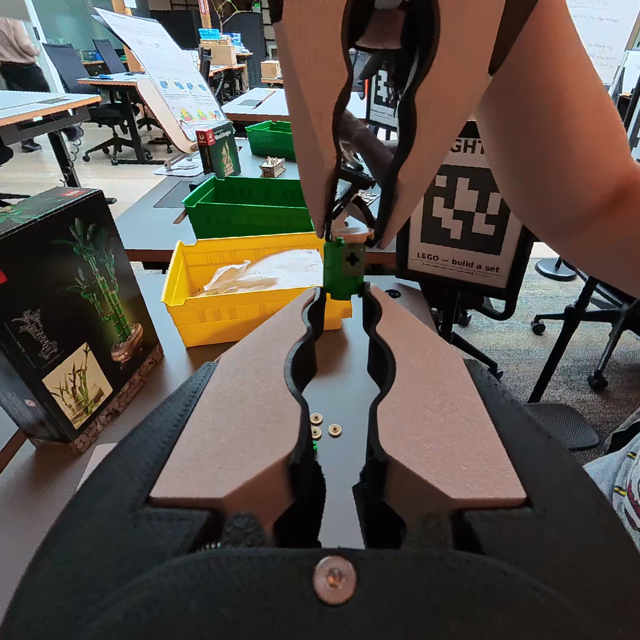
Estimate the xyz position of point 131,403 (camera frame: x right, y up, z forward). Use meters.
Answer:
(-0.261, -0.117, 0.537)

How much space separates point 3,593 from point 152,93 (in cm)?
129.2

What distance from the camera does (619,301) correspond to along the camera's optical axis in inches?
52.90

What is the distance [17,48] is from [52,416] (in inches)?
211.82

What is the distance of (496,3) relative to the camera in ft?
0.354

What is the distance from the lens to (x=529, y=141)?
0.261 m

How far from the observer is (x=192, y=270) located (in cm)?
74.9

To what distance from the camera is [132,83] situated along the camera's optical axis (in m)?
3.696

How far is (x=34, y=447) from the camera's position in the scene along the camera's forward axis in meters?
0.483

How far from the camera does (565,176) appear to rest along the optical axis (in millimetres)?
272

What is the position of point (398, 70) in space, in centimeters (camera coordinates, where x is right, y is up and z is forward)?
(3.9, 12.2, 17.8)

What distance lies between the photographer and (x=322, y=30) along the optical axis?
11.0 centimetres

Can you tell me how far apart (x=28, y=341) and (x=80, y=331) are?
61 millimetres

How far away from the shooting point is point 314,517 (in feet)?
1.301

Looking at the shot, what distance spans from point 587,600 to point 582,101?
0.307 meters

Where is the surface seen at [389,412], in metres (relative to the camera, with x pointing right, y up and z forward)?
(0.015, -0.020, 0.079)
